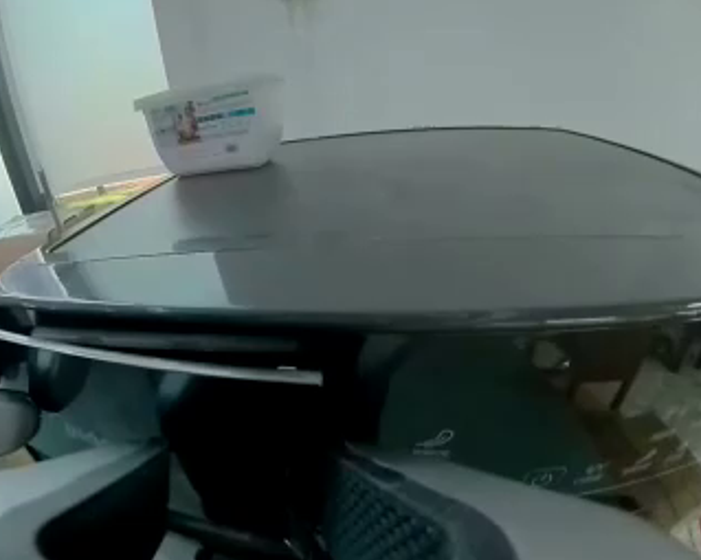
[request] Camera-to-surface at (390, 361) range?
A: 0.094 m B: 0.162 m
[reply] A
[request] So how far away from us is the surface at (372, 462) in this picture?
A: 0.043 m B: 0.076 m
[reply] B
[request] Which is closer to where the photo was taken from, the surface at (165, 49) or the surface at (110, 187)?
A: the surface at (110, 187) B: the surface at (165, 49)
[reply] B
